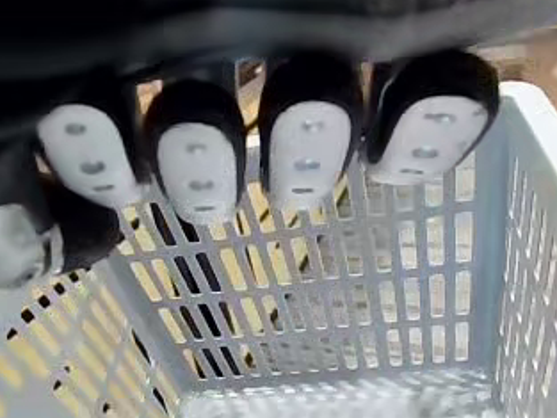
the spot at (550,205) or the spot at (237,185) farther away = the spot at (550,205)
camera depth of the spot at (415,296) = 378 millimetres
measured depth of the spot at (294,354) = 378 millimetres
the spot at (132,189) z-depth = 90 millimetres
